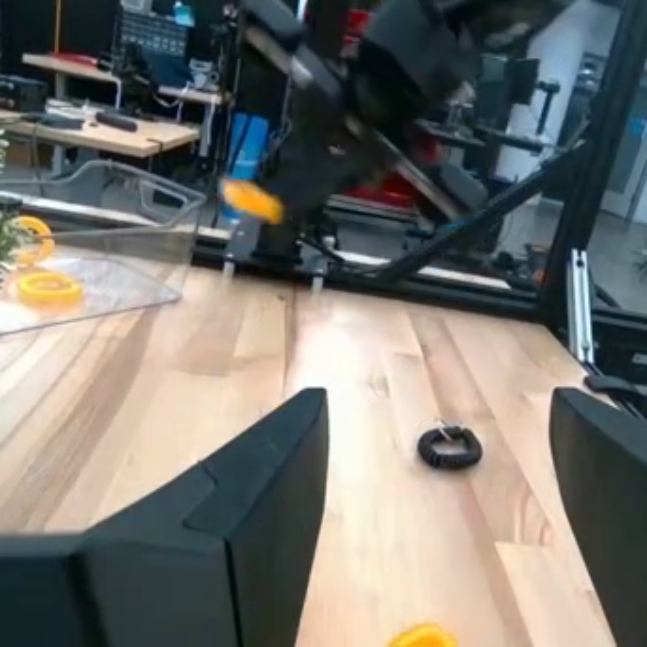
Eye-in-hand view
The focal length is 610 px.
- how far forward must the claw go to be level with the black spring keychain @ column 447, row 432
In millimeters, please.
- 323 mm more.
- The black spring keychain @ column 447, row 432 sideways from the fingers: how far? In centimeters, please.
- Close to 3.6 cm to the right.
